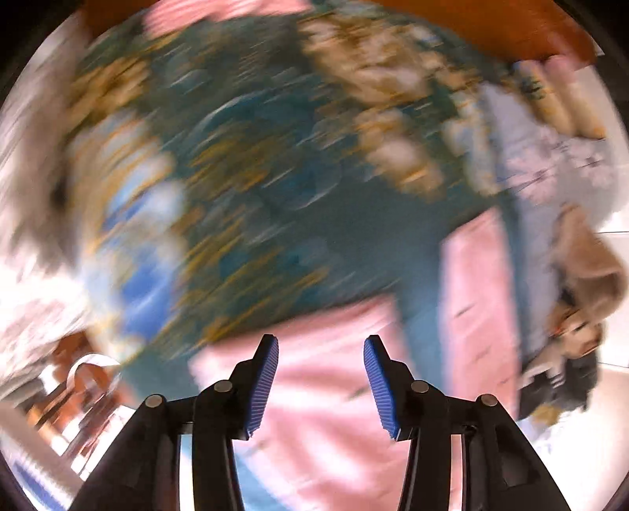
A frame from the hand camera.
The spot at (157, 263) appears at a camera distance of 15.6 centimeters.
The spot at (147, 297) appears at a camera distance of 15.4 centimeters.
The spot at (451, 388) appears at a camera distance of 24.9 centimeters.
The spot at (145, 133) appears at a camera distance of 14.4 centimeters.
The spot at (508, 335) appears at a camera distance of 28.0 centimeters.
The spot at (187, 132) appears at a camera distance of 15.4 centimeters.
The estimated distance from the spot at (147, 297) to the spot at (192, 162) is 10.9 centimeters.
